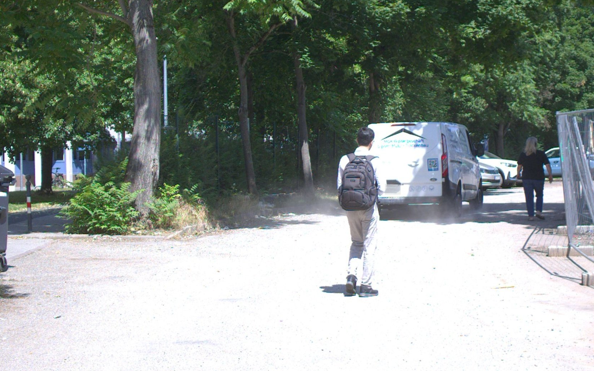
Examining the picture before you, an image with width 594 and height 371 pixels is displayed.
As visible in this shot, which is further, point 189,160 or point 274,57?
point 274,57

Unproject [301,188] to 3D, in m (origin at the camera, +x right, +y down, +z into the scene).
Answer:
(0.12, 0.08, 34.34)

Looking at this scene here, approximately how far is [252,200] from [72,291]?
12.1m

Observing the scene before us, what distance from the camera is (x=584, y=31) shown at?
66538mm

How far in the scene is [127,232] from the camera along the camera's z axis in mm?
20795

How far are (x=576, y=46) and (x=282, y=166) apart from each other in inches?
1257

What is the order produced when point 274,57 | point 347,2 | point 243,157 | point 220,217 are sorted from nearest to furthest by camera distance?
point 220,217
point 347,2
point 243,157
point 274,57

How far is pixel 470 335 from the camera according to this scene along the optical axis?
411 inches

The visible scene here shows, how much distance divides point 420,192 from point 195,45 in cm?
539

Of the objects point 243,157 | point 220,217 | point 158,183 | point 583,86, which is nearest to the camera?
point 158,183

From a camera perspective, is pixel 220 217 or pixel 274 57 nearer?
pixel 220 217

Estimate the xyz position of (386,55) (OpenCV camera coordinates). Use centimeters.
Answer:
(243, -351, 3329)

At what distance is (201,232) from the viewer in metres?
21.3

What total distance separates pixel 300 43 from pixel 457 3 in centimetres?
453

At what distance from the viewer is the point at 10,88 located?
35167 mm

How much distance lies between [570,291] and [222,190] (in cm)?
1396

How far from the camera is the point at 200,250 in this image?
61.5 feet

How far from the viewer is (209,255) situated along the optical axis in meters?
18.1

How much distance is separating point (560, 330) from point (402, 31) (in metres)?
21.9

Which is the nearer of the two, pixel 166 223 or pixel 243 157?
pixel 166 223

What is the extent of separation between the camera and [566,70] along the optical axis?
5682 cm

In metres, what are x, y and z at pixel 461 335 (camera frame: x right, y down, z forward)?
(1.40, 1.27, 10.49)

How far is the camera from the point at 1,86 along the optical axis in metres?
35.8
